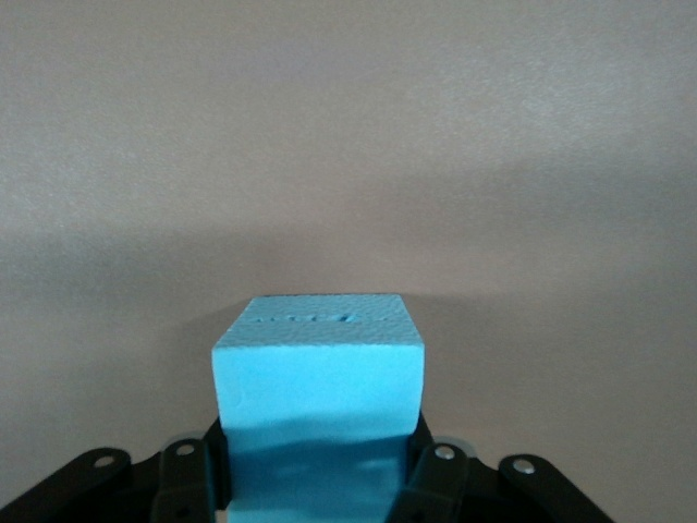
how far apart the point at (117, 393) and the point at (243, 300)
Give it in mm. 68 mm.
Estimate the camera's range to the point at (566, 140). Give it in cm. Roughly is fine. 16 cm.
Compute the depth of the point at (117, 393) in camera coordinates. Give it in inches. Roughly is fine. 7 in.
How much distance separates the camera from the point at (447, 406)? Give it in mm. 182 mm.
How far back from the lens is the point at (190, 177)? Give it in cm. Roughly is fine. 16 cm.
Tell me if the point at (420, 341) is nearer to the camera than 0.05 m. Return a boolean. False
